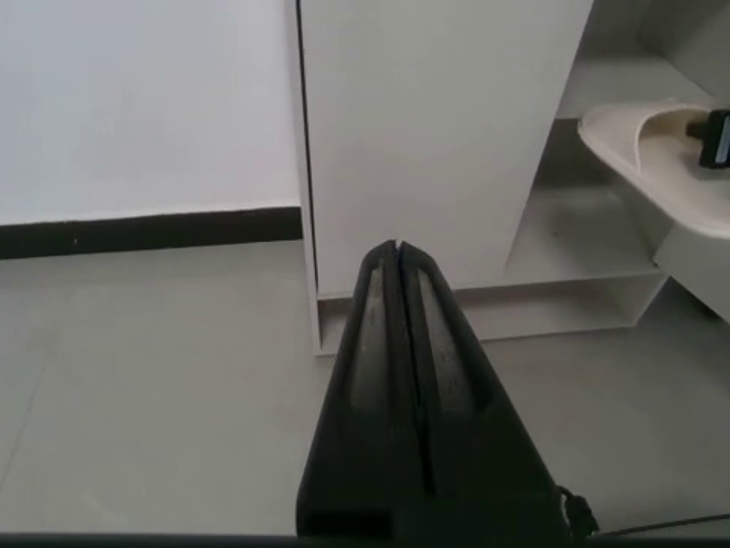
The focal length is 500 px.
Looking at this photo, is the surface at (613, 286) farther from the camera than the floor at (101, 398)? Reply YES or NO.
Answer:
YES
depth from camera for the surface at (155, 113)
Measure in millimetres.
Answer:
Approx. 636 millimetres
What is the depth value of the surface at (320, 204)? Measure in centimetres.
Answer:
Approx. 46.8 centimetres
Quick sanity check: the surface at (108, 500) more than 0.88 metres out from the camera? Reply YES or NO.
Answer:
NO
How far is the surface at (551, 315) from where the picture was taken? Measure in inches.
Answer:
Approx. 28.0 inches
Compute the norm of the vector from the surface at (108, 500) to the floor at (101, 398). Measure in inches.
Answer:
Approx. 5.2 inches
